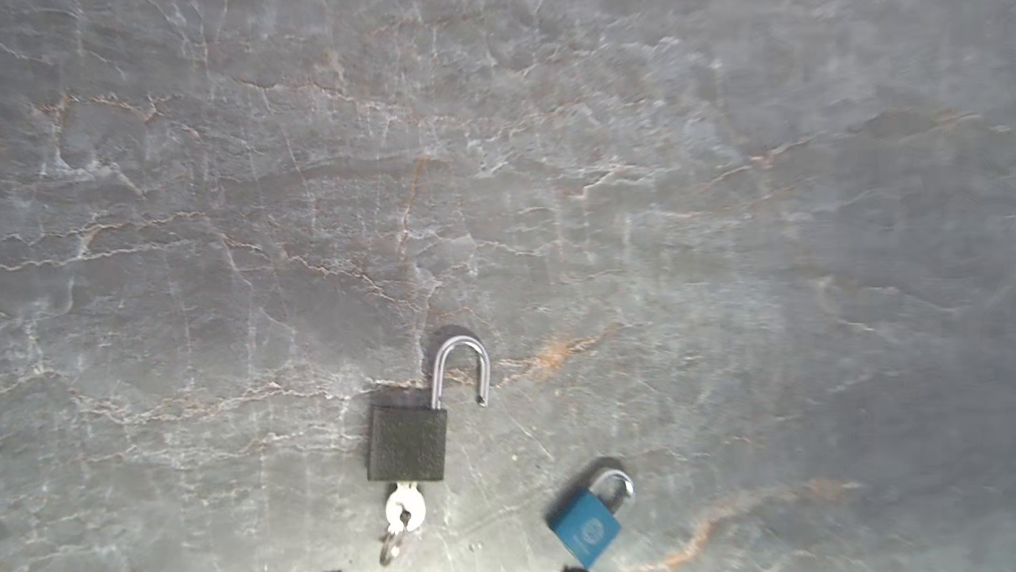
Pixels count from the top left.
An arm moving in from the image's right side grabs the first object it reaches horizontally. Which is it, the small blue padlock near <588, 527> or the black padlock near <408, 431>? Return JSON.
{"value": "the small blue padlock"}

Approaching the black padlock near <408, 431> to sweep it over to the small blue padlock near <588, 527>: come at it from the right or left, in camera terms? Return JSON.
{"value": "left"}

